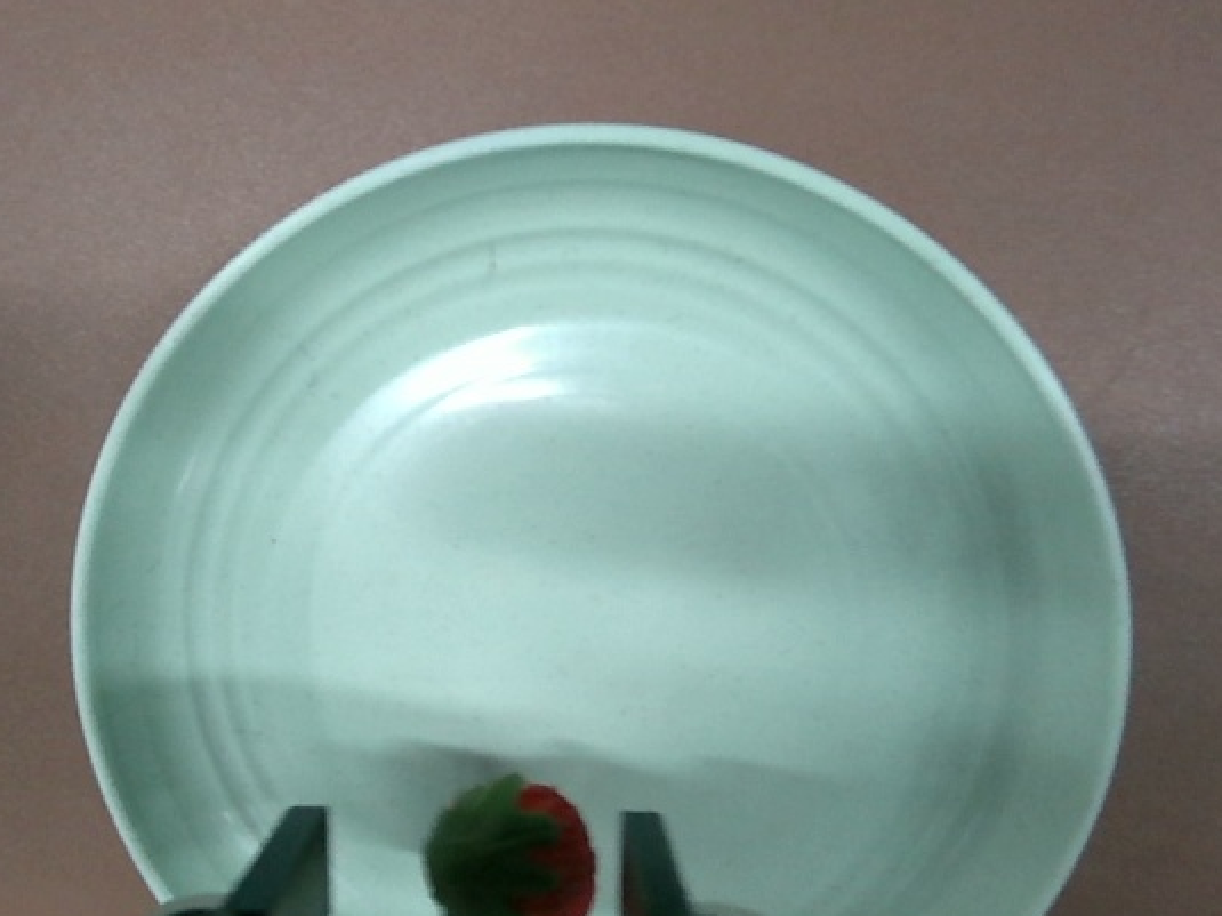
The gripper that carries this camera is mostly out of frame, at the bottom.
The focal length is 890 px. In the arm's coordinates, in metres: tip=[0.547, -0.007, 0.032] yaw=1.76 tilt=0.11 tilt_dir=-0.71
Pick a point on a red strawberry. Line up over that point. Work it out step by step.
Red strawberry: at (508, 853)
Going straight down, the gripper lands at: (480, 861)
Error right in the image ≈ 0.005 m
Error up in the image ≈ 0.002 m
Image right, in the arm's axes = (cos(yaw), sin(yaw)) = (cos(1.76), sin(1.76)) = (-0.188, 0.982)
Image up, in the arm's axes = (-sin(yaw), cos(yaw)) = (-0.982, -0.188)
Move = error right * image right + error up * image up = 0.005 * (-0.188, 0.982) + 0.002 * (-0.982, -0.188) = (-0.003, 0.005) m
New position = tip + move = (0.547, -0.007) + (-0.003, 0.005) = (0.544, -0.002) m
Length of the move = sqrt((-0.003)^2 + 0.005^2) = 0.006 m
Already lined up (within 0.02 m)? 0.006 < 0.02, so yes
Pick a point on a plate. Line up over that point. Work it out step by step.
Plate: at (604, 462)
Going straight down, the gripper lands at: (480, 861)
Error right in the image ≈ 0.025 m
Error up in the image ≈ 0.077 m
Image right, in the arm's axes = (cos(yaw), sin(yaw)) = (cos(1.76), sin(1.76)) = (-0.188, 0.982)
Image up, in the arm's axes = (-sin(yaw), cos(yaw)) = (-0.982, -0.188)
Move = error right * image right + error up * image up = 0.025 * (-0.188, 0.982) + 0.077 * (-0.982, -0.188) = (-0.080, 0.010) m
New position = tip + move = (0.547, -0.007) + (-0.080, 0.010) = (0.467, 0.003) m
Length of the move = sqrt((-0.080)^2 + 0.010^2) = 0.081 m
Already lined up (within 0.02 m)? 0.081 >= 0.02, so no
